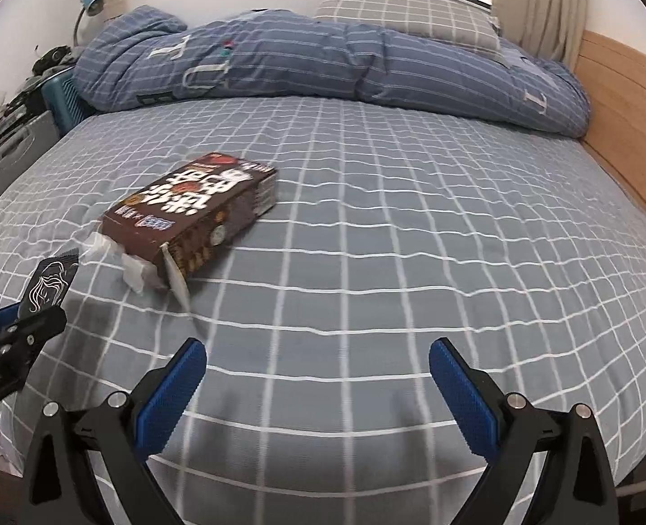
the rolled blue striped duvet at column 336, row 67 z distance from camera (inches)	21.8
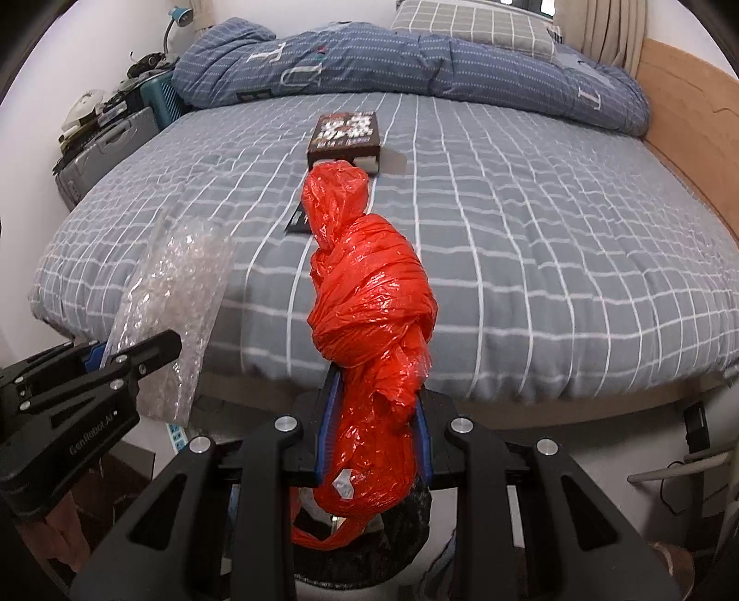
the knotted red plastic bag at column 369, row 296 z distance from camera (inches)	4.0
